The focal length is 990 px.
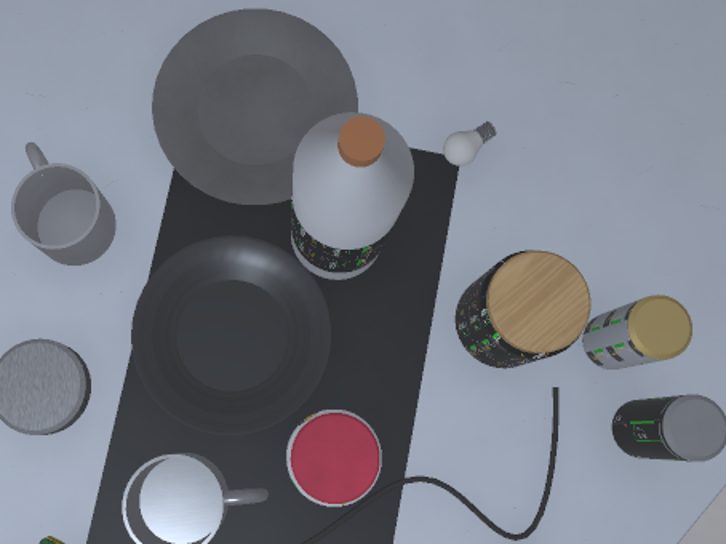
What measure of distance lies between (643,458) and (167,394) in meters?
0.434

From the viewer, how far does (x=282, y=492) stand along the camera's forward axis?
0.904 m

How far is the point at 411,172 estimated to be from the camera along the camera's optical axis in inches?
28.19

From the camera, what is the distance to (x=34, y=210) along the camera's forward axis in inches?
35.56

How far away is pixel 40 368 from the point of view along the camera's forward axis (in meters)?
0.870

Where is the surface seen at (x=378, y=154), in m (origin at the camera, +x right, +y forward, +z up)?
(0.010, 0.639, 0.076)

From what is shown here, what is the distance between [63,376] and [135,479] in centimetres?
12.2

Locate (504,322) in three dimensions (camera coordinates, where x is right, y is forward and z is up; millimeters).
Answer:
(112, 796, -40)

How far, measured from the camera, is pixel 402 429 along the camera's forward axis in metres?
0.921

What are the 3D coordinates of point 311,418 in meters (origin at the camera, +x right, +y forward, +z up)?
(-0.042, 0.802, -0.118)

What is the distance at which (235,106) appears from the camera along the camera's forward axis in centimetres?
95.5

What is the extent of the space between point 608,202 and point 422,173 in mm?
182

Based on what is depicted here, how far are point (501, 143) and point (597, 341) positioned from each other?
0.704 ft

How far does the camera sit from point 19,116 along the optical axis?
0.941m

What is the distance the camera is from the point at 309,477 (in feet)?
2.548

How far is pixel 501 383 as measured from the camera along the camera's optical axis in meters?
0.936
